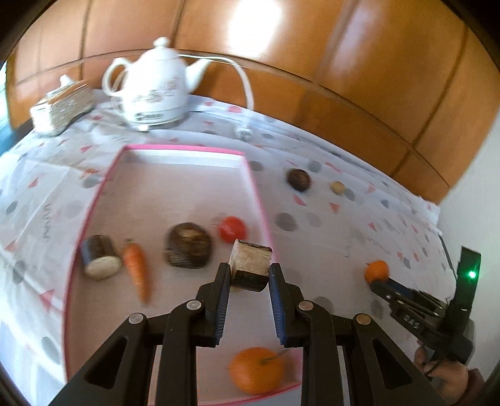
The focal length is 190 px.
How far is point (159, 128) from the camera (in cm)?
32.8
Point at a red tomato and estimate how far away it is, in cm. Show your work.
Pixel: (231, 227)
Edge pixels: (219, 233), (244, 225)
Apparent size = √((244 - 219)² + (233 - 225)²) = 26 px
True size ≈ 2.7 cm
Distance from the camera = focal length · true size / apparent size = 190 · 2.7 / 26 = 19.7 cm
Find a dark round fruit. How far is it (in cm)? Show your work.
Pixel: (297, 178)
Edge pixels: (289, 170), (308, 188)
Apparent size = √((308 - 289)² + (188 - 170)²) = 26 px
True size ≈ 4.4 cm
Distance from the camera = focal length · true size / apparent size = 190 · 4.4 / 26 = 32.2 cm
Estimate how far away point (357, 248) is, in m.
0.270
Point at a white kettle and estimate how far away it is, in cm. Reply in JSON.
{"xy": [158, 82], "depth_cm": 25.5}
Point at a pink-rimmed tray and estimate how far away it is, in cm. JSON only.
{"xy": [155, 188], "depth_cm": 22.4}
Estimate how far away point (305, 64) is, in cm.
33.6
